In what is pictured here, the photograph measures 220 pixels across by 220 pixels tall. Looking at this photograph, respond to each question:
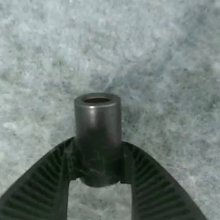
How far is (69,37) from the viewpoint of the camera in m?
0.12

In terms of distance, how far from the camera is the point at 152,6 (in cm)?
11.6

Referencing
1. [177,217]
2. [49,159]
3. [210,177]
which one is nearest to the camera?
[177,217]

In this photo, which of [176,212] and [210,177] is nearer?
[176,212]

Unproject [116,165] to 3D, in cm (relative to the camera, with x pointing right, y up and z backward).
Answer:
(0.3, -2.3, -11.3)

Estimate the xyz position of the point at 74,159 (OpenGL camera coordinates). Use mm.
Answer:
(-15, -20, -113)

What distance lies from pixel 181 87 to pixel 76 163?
57 mm

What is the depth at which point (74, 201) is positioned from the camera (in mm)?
133

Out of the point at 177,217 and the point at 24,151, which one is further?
the point at 24,151

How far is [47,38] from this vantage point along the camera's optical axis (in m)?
0.12

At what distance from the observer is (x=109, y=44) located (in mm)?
118

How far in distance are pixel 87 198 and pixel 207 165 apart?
0.06 meters

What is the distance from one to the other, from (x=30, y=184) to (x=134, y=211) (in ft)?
0.12

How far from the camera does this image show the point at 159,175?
103 millimetres

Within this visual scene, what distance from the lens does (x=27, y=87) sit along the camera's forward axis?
4.74 inches

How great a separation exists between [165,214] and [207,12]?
8.6 cm

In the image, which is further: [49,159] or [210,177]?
[210,177]

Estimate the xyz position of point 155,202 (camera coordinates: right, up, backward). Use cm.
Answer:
(1.5, -3.1, -9.0)

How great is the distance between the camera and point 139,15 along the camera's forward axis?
0.12 meters

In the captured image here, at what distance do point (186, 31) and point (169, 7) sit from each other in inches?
0.50

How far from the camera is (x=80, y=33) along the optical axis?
0.12 m

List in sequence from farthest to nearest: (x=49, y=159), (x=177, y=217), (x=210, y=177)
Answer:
1. (x=210, y=177)
2. (x=49, y=159)
3. (x=177, y=217)
